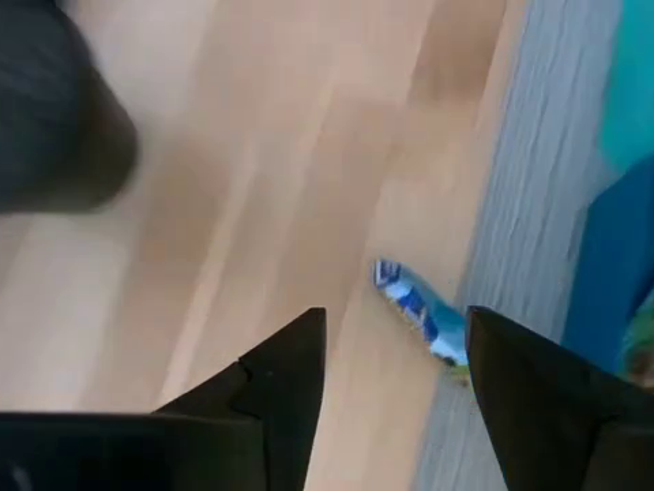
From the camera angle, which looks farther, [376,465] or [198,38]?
[198,38]

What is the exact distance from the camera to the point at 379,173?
0.308 m

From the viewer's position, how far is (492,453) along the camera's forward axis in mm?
279

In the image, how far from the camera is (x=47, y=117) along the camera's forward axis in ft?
0.706

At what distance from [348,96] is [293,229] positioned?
10.4 centimetres

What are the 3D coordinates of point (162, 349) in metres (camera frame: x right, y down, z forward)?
(-0.106, 0.067, 0.287)

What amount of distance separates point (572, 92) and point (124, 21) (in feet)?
1.081

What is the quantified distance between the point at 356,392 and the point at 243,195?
151 millimetres

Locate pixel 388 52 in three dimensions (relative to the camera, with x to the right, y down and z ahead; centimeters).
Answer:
(4.5, -13.9, 31.8)

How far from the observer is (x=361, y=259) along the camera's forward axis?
0.299 meters

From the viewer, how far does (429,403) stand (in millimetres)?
284

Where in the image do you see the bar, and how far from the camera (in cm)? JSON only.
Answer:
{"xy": [424, 314], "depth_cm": 25.9}

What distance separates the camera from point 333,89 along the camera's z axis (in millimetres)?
315

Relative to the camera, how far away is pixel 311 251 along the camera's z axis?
299mm

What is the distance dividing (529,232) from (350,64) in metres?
0.174

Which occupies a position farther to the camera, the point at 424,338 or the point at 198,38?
the point at 198,38

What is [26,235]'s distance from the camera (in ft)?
0.976
